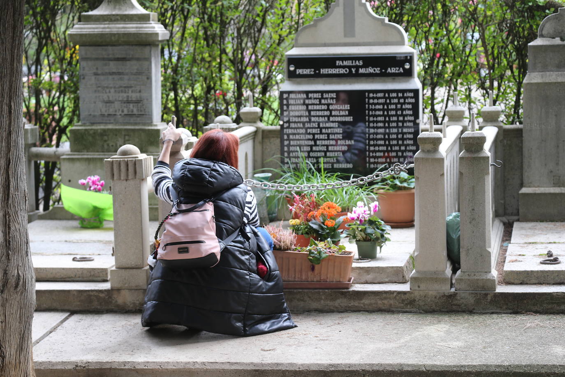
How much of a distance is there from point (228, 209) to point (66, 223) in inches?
168

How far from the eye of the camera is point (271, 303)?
214 inches

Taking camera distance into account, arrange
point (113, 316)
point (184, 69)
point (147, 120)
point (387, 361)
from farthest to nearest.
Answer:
point (184, 69), point (147, 120), point (113, 316), point (387, 361)

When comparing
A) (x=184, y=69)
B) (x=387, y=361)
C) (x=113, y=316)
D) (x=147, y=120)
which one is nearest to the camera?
(x=387, y=361)

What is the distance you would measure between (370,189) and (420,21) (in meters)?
3.59

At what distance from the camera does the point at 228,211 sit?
5.28m

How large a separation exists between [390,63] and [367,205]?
1.62m

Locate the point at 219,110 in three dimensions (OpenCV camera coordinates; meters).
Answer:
(-0.97, -1.20, 11.58)

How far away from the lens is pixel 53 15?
1104cm

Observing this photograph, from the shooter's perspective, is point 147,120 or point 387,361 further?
point 147,120

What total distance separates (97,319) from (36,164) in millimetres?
6040

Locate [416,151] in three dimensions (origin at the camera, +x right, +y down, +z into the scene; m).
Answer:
(1.49, -0.41, 8.31)

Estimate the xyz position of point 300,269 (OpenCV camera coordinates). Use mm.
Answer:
(141, 642, 5926)

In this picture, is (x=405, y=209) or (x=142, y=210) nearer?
(x=142, y=210)

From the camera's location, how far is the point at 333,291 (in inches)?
231

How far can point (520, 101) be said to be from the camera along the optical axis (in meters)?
10.8

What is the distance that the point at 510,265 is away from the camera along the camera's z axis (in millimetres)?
5969

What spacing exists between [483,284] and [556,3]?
533 centimetres

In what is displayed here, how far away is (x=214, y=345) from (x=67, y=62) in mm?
7371

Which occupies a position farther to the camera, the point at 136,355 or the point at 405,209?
the point at 405,209

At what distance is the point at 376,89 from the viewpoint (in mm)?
8289

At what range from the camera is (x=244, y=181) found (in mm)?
6316

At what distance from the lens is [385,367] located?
182 inches
